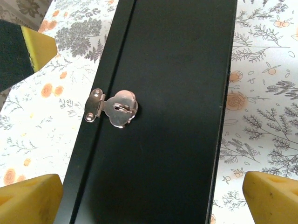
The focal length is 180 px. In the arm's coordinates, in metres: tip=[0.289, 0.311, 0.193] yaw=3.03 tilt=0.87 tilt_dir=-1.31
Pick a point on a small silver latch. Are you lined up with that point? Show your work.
Small silver latch: pixel (114, 108)
Where the gripper would land, going straight down: (153, 181)
Gap right in the picture ≈ -0.022 m
Gap up in the picture ≈ 0.042 m
Picture right, in the arm's axes = (cos(yaw), sin(yaw)) = (cos(3.03), sin(3.03)) = (-0.994, 0.111)
Picture up, in the arm's axes = (-sin(yaw), cos(yaw)) = (-0.111, -0.994)
Move = gap right × picture right + gap up × picture up = -0.022 × (-0.994, 0.111) + 0.042 × (-0.111, -0.994) = (0.017, -0.044) m
Goal = tip + move = (0.289, 0.311) + (0.017, -0.044) = (0.306, 0.267) m
Length of the move = √(0.017² + (-0.044)²) = 0.047 m
Lined up (within 0.02 m)? 0.047 ≥ 0.02, so no
